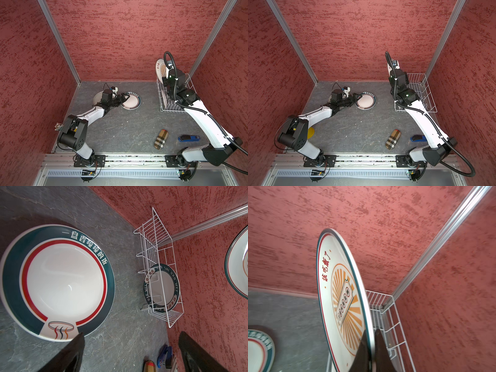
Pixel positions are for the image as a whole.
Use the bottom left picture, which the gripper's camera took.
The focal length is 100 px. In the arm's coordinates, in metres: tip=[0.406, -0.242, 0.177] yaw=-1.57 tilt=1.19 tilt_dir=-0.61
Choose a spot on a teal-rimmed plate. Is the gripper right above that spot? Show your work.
Teal-rimmed plate: at (68, 287)
Where the gripper would land: (58, 333)
Gap right in the image ≈ 0.007 m
Gap up in the image ≈ 0.077 m
Image right, in the arm's axes = (cos(yaw), sin(yaw)) = (cos(-1.57), sin(-1.57)) = (0.001, -1.000)
Image up, in the arm's axes = (-sin(yaw), cos(yaw)) = (1.000, 0.001)
Move = gap right × image right + gap up × image up = 0.007 × (0.001, -1.000) + 0.077 × (1.000, 0.001) = (0.077, -0.007) m
Goal = tip + move = (0.406, -0.242) + (0.077, -0.007) = (0.483, -0.249) m
Length of the move = √(0.077² + (-0.007)²) = 0.077 m
Lined up (within 0.02 m)? 0.077 ≥ 0.02, so no
